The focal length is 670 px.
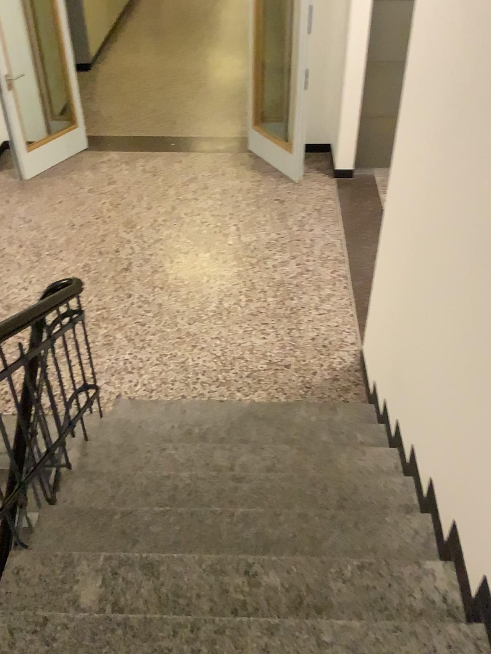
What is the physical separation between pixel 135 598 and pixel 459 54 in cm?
214

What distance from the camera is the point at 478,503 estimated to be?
2.06 m

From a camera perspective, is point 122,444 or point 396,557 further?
point 122,444

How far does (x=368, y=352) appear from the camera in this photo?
13.3 ft

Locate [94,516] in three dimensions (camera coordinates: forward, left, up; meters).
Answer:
(2.69, 0.61, -0.76)

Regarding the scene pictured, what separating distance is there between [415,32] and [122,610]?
2.61m

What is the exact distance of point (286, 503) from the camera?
9.34ft

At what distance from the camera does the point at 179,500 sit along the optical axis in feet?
9.40

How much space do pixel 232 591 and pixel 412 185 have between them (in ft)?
6.30

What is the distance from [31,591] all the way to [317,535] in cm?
105

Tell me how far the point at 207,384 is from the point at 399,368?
4.72 feet

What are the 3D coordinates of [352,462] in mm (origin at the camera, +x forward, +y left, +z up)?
(3273, -519, -660)

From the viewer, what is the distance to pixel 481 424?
2.08 metres

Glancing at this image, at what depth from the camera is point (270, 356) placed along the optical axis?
15.1ft

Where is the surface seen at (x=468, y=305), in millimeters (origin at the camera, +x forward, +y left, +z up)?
(2256, -747, 71)

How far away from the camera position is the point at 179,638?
199 centimetres

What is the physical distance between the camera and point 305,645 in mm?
1971

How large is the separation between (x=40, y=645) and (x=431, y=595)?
1.22m

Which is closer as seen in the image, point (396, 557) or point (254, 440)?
point (396, 557)

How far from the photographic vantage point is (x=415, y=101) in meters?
3.02
